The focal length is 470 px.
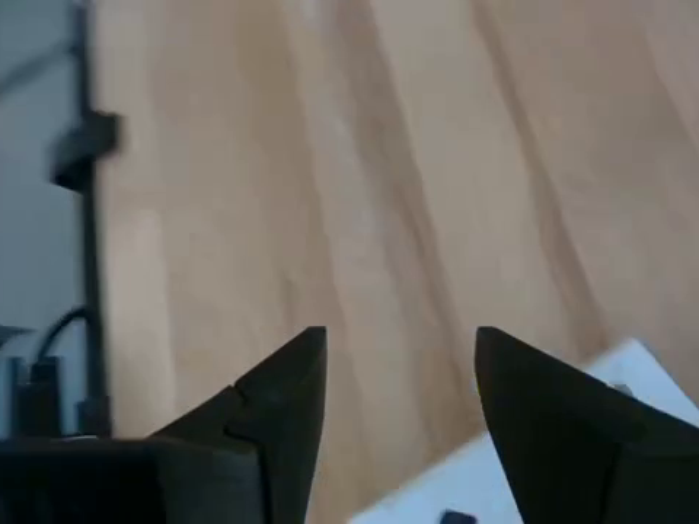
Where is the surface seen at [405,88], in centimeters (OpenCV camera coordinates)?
(2.5, -7.8, 21.2)

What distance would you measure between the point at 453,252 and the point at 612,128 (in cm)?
7.4

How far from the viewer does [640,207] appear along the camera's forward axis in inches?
6.46

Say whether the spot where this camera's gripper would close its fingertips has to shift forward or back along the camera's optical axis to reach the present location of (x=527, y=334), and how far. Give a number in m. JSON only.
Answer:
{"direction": "forward", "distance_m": 0.062}

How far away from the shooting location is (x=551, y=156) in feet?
0.59

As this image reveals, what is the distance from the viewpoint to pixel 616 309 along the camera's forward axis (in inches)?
6.33

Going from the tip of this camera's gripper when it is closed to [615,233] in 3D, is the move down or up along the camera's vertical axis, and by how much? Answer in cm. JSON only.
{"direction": "up", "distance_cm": 2.9}

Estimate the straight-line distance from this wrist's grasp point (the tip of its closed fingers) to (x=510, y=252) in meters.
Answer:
0.09

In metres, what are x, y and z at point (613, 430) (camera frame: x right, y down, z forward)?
(0.034, 0.022, 0.060)

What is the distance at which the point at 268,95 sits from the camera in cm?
24.4

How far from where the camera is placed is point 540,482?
0.247 ft

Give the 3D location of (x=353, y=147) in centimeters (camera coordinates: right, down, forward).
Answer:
(0.2, -5.2, 21.7)

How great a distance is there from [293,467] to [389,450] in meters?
0.12

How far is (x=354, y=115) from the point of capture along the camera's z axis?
22.0 cm

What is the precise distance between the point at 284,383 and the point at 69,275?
1739 mm

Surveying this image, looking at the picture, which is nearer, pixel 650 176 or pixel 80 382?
pixel 650 176

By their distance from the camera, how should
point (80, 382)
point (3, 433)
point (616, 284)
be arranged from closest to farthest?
point (616, 284)
point (3, 433)
point (80, 382)

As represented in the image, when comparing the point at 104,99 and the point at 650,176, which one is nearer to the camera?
the point at 650,176

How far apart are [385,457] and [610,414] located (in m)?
0.13

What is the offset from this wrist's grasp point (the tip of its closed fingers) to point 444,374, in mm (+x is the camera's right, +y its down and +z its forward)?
(25, 24, 71)

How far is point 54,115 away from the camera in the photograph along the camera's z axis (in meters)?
1.79

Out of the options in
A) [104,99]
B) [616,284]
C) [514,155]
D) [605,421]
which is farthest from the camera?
[104,99]

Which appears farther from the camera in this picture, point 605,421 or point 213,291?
point 213,291

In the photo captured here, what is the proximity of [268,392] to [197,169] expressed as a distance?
8.17 inches

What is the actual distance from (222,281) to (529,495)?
181 millimetres

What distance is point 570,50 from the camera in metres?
0.18

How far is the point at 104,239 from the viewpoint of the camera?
27.4 cm
